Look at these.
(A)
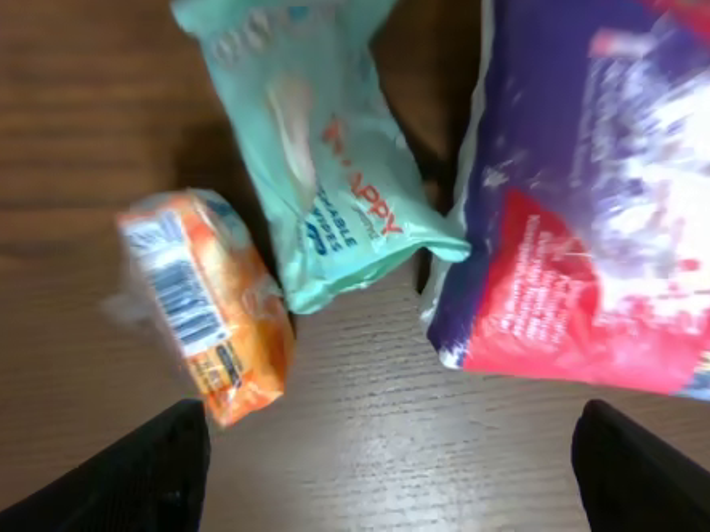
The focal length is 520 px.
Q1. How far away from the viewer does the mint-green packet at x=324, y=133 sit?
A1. Estimated at 166 mm.

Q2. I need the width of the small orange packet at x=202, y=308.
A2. 40 mm wide.

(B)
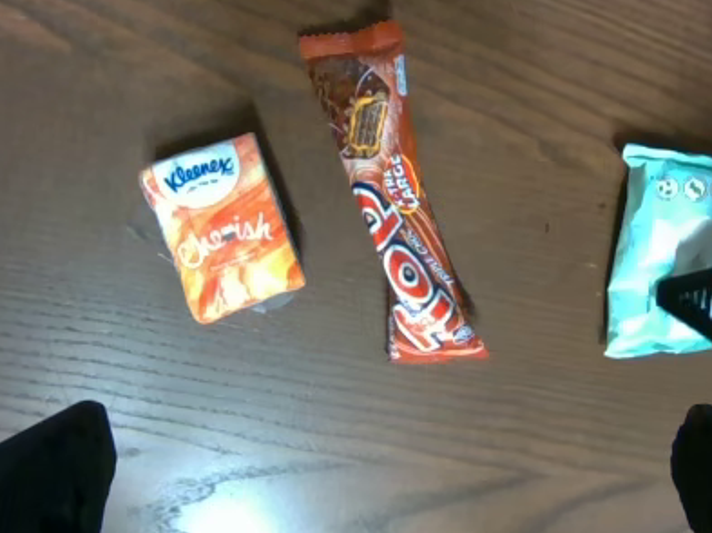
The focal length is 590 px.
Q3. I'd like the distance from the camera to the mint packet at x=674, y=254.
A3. Close to 336 mm.

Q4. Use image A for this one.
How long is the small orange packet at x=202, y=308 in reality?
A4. Estimated 77 mm.

